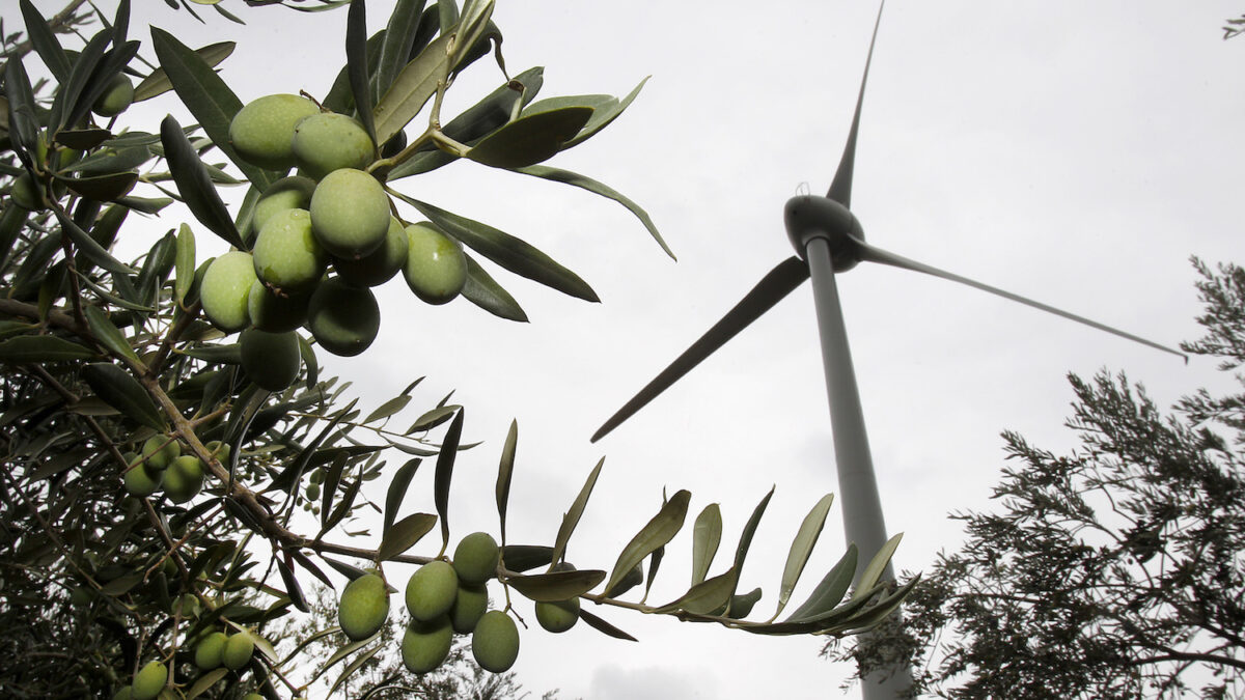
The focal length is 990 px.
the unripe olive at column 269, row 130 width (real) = 2cm
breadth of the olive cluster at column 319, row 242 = 7cm
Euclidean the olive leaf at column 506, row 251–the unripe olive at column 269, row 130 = 6cm
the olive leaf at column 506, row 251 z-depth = 25cm
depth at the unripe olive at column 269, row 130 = 23cm
